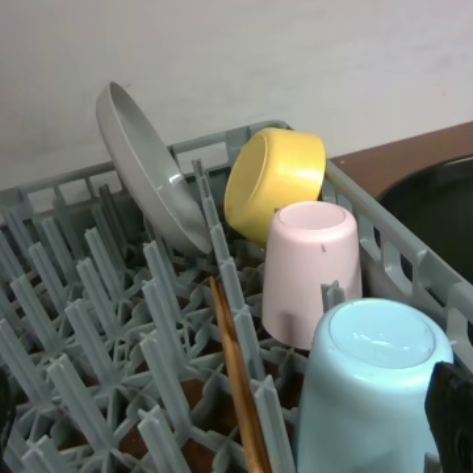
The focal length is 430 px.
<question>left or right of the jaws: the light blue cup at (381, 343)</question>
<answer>right</answer>
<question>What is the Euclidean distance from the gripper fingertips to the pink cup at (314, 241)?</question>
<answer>~18.0cm</answer>
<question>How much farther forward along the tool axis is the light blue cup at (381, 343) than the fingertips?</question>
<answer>~6.9cm</answer>
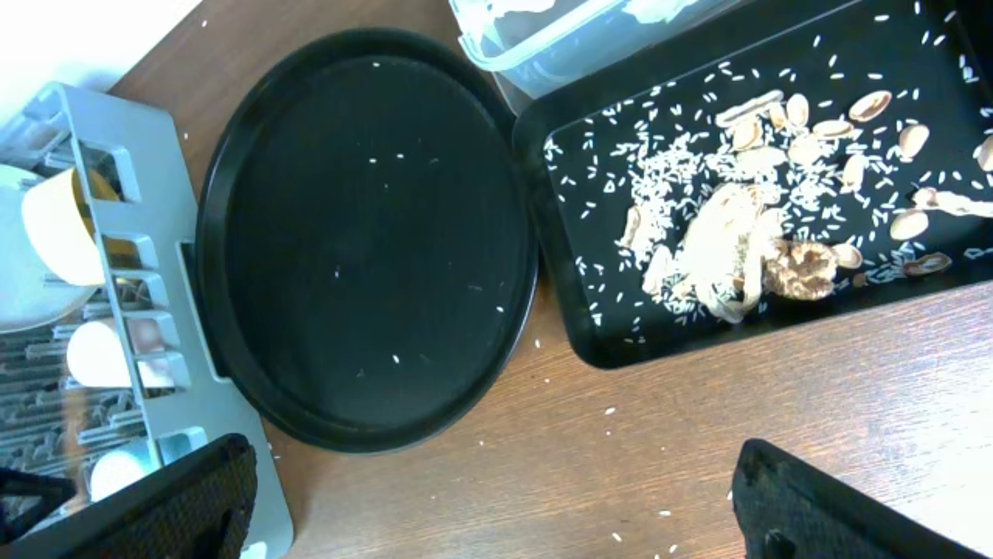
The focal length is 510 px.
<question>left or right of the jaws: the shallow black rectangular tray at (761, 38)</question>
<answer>right</answer>
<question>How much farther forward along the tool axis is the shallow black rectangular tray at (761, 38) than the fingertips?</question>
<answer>~28.4cm</answer>
